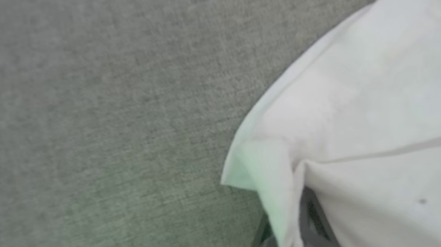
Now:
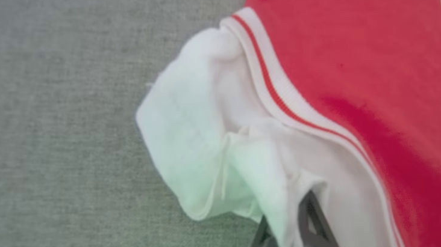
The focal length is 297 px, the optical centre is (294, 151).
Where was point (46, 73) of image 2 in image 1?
out of view
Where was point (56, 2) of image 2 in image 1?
out of view
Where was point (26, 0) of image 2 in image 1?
out of view
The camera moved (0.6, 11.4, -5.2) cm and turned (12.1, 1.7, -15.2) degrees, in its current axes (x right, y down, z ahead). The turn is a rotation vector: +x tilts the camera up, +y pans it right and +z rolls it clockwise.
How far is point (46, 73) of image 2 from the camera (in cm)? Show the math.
Same point in image 1: out of view, so can't triangulate
Depth by eye ~ 11.2 cm
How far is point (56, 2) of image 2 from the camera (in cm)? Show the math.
Same point in image 1: out of view, so can't triangulate
Depth by eye ~ 12.1 cm
